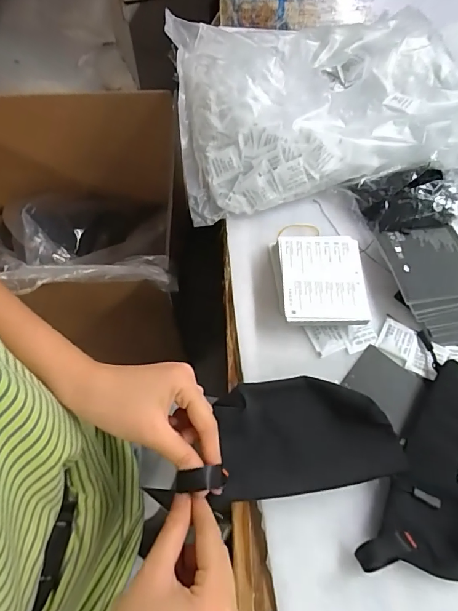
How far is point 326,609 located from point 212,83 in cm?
61.6

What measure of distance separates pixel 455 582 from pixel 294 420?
19.0 centimetres

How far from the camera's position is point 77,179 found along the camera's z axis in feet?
3.487

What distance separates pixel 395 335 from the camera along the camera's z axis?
48.1cm

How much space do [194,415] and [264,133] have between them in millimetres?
378

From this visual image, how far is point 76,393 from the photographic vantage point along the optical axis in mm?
308

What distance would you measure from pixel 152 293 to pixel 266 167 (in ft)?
1.234

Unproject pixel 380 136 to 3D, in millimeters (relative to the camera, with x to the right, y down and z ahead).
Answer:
(203, -228, 536)

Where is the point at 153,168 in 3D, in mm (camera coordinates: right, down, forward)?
(-186, -339, 976)

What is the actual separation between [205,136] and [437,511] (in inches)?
19.54

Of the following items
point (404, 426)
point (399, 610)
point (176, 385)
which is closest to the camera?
point (176, 385)

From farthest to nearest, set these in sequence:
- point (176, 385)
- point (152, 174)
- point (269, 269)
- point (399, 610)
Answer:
point (152, 174)
point (269, 269)
point (399, 610)
point (176, 385)

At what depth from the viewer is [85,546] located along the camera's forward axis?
0.358m

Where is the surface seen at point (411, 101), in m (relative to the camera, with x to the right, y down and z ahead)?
(0.273, -0.305, 0.591)

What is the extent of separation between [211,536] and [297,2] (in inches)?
38.62

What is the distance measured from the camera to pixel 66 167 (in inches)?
40.63

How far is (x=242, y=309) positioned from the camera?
49.7 centimetres

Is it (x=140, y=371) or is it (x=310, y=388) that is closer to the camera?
(x=140, y=371)

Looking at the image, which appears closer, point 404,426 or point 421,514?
point 421,514

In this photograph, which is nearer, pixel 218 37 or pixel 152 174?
pixel 218 37

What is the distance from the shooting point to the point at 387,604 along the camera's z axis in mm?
382

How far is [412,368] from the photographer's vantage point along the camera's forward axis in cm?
46.8

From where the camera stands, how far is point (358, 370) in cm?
46.7
